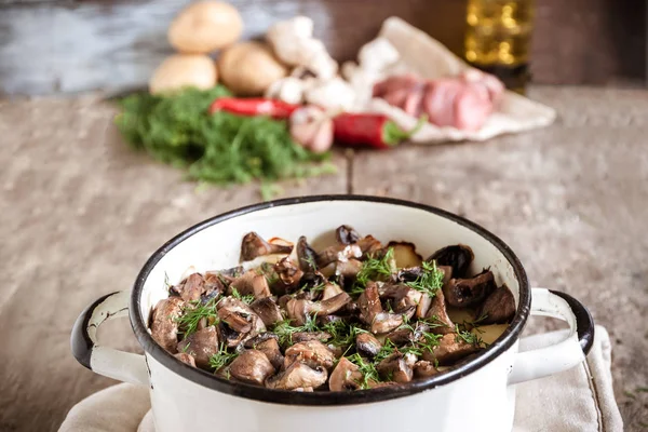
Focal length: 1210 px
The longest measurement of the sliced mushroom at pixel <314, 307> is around 1.3 in.
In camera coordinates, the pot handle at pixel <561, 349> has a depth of 23.1 in.
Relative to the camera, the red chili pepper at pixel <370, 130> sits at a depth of 51.6 in.
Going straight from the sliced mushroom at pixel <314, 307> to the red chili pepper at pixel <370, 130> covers 27.5 in.
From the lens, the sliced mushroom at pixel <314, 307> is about 24.8 in away.
